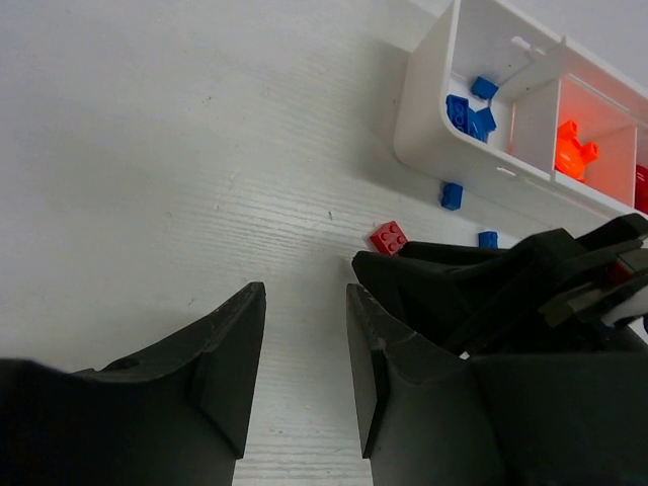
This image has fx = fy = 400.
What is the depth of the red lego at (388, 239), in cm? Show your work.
Actual span ≈ 1.8 cm
Opposite edges: (380, 227), (397, 251)
Apparent span = sqrt((397 - 380)^2 + (251 - 227)^2) = 29 px
Distance = focal length * actual span / apparent span = 400 * 1.8 / 29 = 24.8 cm
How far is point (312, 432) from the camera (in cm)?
21.3
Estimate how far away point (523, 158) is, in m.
0.28
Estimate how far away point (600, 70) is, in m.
0.25
